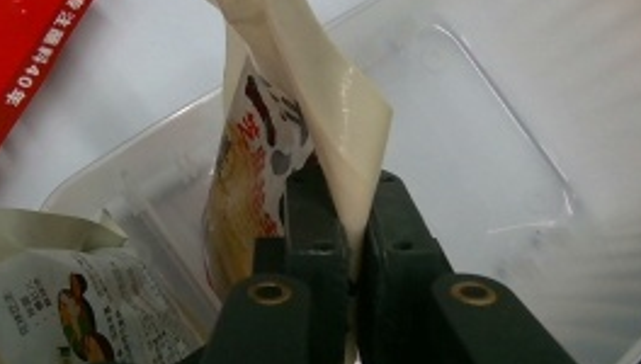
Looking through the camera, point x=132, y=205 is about 22 cm away.
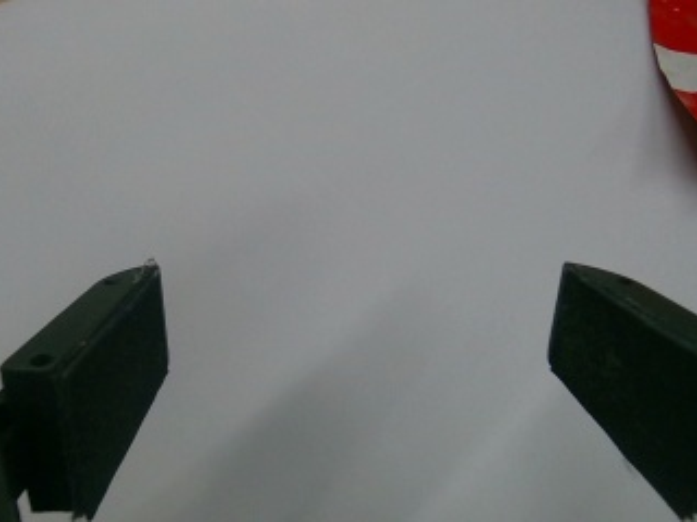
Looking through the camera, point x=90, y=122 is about 22 cm away.
